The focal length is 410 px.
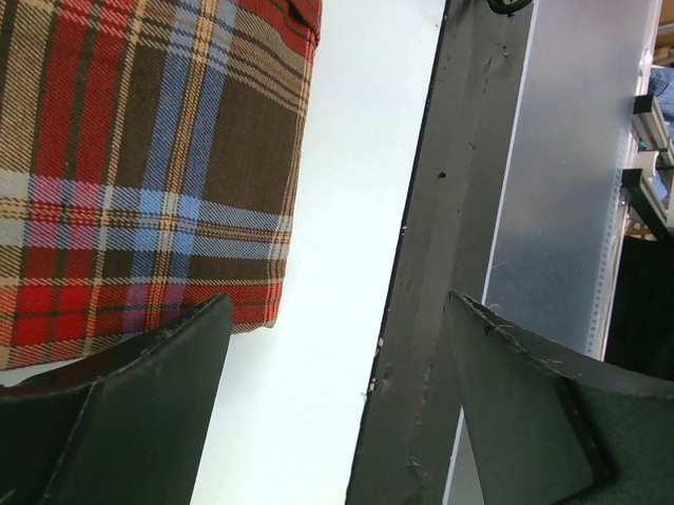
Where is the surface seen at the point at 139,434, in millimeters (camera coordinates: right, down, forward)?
(-40, 37, 80)

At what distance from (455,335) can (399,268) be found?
0.467 feet

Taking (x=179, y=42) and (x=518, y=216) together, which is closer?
(x=179, y=42)

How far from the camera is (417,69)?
271 mm

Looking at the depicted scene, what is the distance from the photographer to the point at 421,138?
0.919 feet

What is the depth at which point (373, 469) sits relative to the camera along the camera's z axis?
0.896 ft

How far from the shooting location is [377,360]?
0.268 m

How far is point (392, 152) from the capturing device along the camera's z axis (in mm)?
262

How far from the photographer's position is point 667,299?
72.5cm

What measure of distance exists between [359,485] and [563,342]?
1.260ft

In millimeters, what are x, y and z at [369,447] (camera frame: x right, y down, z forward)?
(22, 132, 269)

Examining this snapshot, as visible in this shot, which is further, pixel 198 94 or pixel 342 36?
pixel 342 36

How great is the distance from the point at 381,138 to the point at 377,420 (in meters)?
0.187

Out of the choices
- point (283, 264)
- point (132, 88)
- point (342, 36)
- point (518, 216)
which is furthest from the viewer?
point (518, 216)

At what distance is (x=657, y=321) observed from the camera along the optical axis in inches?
28.56

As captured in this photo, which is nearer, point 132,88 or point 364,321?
point 132,88

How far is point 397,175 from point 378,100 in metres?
0.049

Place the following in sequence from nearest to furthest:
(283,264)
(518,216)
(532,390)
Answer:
(532,390), (283,264), (518,216)

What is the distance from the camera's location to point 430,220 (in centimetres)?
29.3

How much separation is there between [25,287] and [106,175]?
0.119 feet

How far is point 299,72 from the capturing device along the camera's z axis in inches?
6.41

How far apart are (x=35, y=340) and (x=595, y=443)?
0.426ft

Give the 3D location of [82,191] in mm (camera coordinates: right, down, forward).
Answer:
(-71, -17, 111)
